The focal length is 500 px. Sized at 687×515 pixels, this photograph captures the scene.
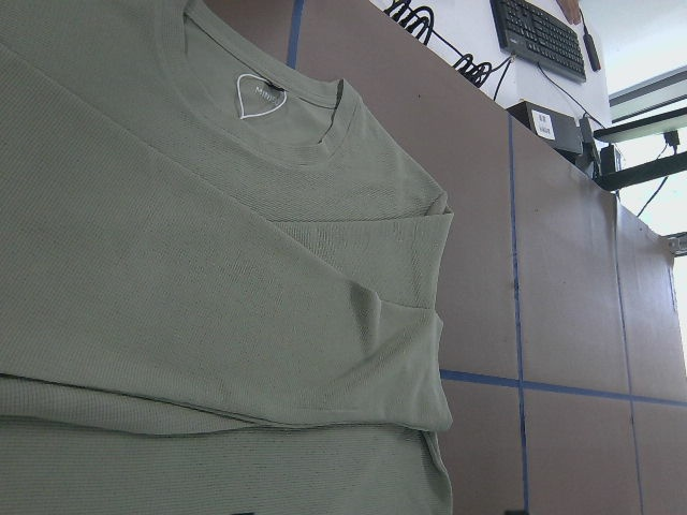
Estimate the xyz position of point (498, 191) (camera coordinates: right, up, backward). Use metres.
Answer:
(0.215, 0.096, -0.694)

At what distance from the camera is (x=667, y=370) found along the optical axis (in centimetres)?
108.1

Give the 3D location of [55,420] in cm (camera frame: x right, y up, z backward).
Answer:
(-16.2, -9.0, -28.0)

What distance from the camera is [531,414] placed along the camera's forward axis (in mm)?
650

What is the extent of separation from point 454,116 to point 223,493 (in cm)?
51.4

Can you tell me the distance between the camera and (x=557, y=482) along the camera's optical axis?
0.666 m

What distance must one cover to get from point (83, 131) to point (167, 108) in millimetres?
65

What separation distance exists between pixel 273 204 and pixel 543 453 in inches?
19.68

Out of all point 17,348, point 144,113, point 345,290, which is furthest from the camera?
point 345,290

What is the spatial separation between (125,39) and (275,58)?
137 millimetres

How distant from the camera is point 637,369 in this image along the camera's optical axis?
3.118 ft

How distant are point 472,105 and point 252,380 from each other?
19.71 inches

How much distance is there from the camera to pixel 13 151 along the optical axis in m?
0.291

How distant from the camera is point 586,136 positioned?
1.151 meters

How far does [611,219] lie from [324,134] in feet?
2.508

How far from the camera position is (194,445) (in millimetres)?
334

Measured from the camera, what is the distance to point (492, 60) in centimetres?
99.1

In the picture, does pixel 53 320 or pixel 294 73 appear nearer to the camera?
pixel 53 320

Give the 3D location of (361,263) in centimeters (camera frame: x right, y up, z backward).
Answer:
(1.6, -0.3, -47.3)

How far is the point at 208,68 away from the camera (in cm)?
39.6

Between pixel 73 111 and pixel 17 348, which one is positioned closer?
pixel 17 348

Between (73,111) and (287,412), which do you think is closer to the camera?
(73,111)

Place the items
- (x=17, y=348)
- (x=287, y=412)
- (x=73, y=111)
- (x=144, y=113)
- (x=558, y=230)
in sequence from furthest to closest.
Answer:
(x=558, y=230)
(x=287, y=412)
(x=144, y=113)
(x=73, y=111)
(x=17, y=348)
